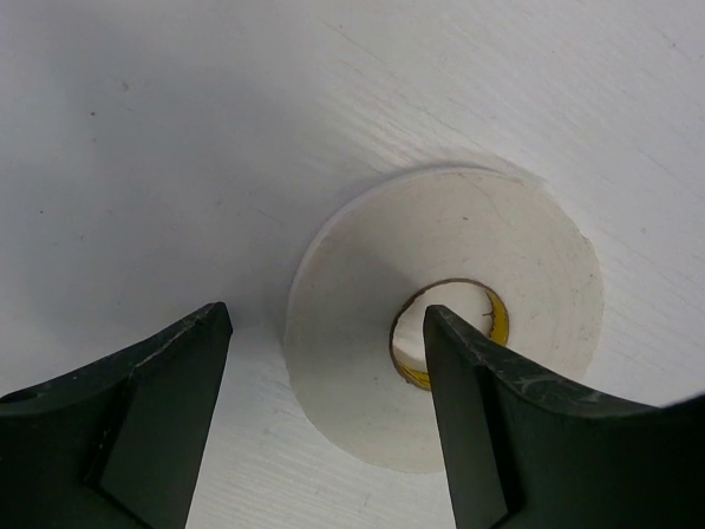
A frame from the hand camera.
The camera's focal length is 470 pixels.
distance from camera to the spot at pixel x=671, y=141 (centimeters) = 15.6
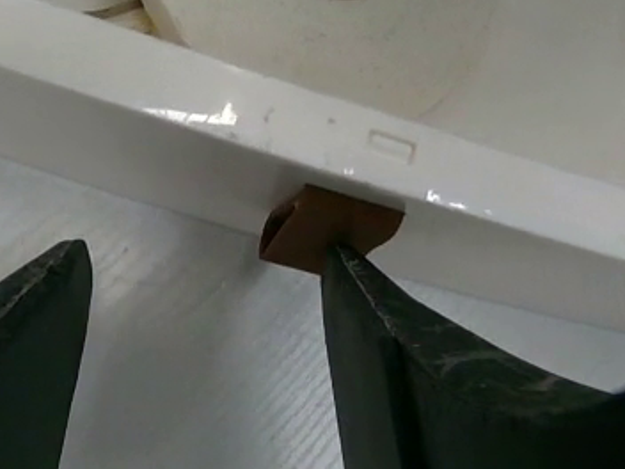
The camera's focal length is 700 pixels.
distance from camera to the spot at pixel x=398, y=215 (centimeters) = 13.5
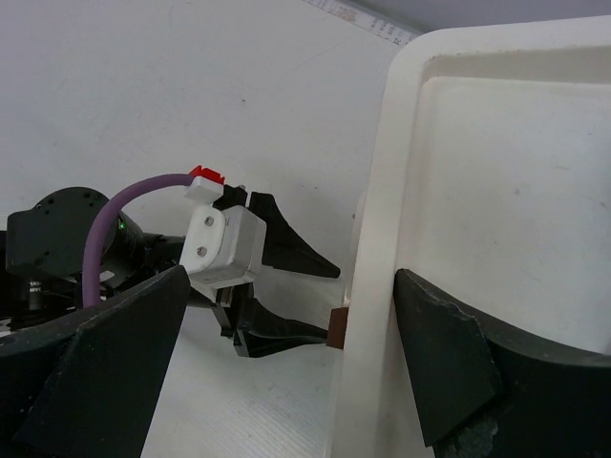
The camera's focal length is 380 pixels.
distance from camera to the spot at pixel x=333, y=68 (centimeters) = 46.3
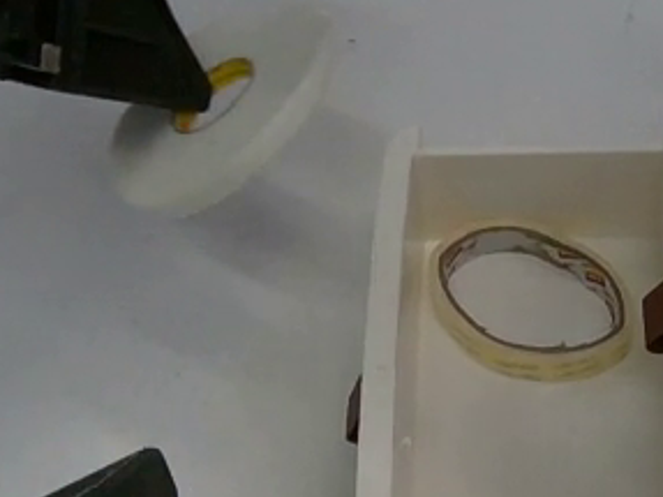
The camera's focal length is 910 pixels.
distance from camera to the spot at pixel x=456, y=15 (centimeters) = 59.0
